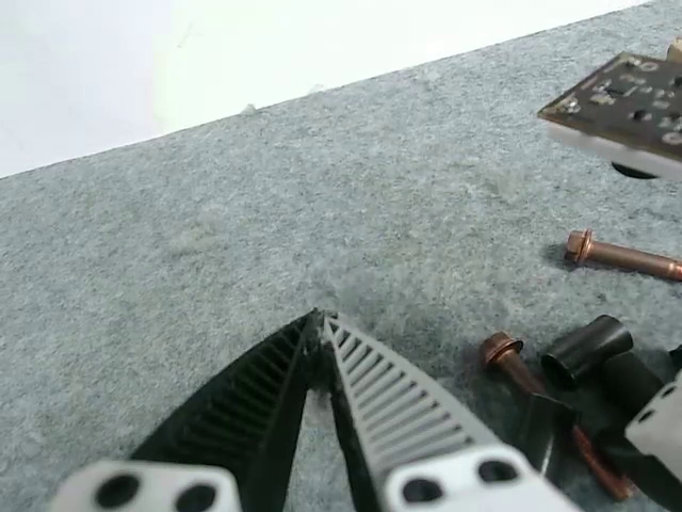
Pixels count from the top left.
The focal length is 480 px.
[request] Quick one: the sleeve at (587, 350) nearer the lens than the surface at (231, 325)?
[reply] yes
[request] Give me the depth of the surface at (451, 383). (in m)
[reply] 0.210 m
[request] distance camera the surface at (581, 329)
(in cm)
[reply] 20.4 cm
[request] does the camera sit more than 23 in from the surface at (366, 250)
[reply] no
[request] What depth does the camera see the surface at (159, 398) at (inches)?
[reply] 9.2 in
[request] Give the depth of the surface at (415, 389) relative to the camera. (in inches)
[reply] 4.0 in
